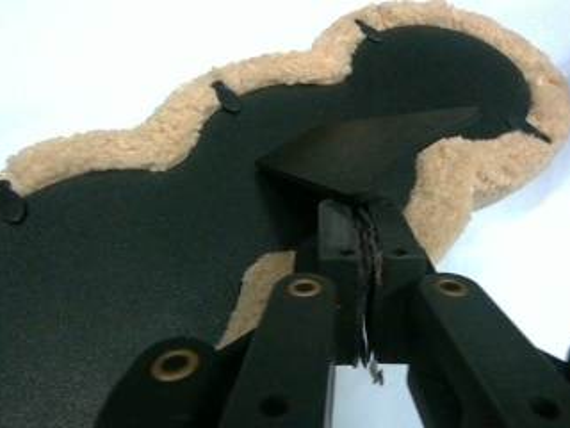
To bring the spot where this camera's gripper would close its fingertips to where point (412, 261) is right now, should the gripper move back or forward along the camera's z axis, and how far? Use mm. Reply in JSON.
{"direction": "back", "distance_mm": 35}

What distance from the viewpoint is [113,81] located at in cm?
22.2

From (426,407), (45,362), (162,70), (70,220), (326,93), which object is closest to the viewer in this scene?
(426,407)

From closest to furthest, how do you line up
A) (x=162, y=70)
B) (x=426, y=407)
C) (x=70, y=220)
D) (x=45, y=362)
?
(x=426, y=407)
(x=45, y=362)
(x=70, y=220)
(x=162, y=70)

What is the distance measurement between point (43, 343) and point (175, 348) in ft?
0.24

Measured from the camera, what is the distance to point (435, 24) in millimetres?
203

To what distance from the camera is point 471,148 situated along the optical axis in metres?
0.15

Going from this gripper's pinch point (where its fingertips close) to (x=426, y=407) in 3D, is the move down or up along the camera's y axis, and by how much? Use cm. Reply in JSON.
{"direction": "down", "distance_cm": 3.0}

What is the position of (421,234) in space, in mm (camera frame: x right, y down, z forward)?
(46, 7, 127)

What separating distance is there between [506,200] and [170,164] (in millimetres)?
148

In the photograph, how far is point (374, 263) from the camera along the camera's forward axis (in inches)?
3.19

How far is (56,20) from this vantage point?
0.841 feet

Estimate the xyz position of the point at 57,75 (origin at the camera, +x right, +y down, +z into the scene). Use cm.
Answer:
(-12.6, -7.7, 22.4)

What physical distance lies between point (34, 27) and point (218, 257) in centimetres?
22.2

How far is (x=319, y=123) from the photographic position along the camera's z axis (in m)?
0.16

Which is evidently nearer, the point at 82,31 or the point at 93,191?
the point at 93,191

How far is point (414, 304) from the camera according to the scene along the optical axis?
0.07m

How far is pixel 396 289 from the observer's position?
77mm

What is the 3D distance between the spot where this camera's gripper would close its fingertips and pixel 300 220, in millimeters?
22

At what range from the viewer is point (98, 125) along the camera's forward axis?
202 mm

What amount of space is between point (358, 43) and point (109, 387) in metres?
0.18

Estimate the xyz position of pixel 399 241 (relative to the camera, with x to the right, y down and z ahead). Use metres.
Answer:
(0.025, 0.006, 0.082)

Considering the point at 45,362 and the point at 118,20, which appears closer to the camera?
the point at 45,362

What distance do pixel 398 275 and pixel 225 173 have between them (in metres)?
0.09

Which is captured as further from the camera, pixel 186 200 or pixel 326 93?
pixel 326 93

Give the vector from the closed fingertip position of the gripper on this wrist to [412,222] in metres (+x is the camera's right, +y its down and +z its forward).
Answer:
(0.024, -0.004, 0.020)
